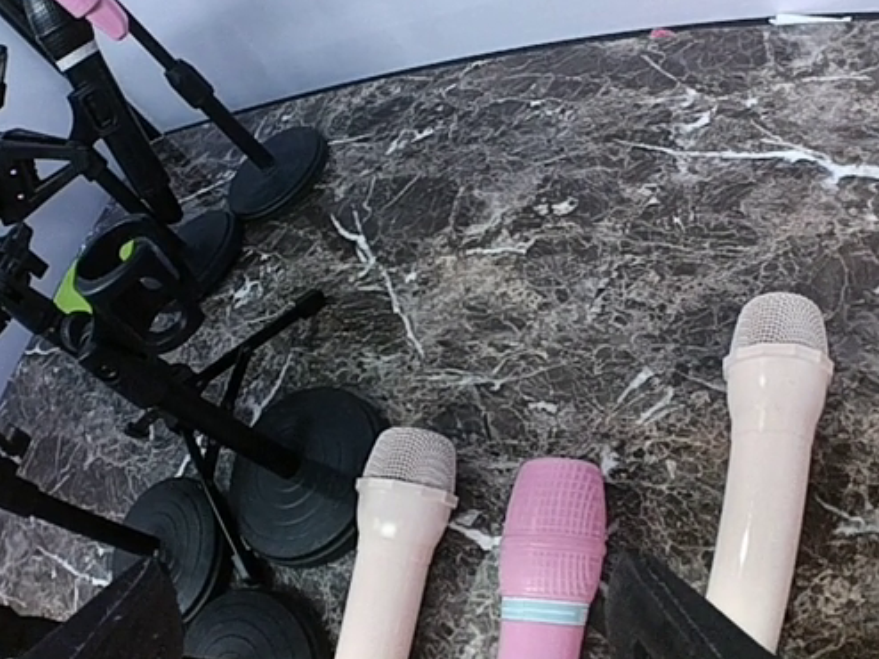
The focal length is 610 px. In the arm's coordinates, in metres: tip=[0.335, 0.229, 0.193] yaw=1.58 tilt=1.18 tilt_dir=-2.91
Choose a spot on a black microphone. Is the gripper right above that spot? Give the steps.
Black microphone: pixel (66, 38)
Where the gripper would land: (602, 645)
Offset right in the image ≈ -0.244 m
Offset up in the image ≈ 0.358 m
Image right, in the arm's axes = (cos(yaw), sin(yaw)) = (cos(1.58), sin(1.58)) = (-0.009, 1.000)
Image up, in the arm's axes = (-sin(yaw), cos(yaw)) = (-1.000, -0.009)
Move = offset right × image right + offset up × image up = -0.244 × (-0.009, 1.000) + 0.358 × (-1.000, -0.009) = (-0.356, -0.247) m
New position = tip + move = (0.335, 0.229) + (-0.356, -0.247) = (-0.021, -0.018) m
Distance to move = √((-0.356)² + (-0.247)²) = 0.433 m
Lined up (within 0.02 m)? 0.433 ≥ 0.02, so no
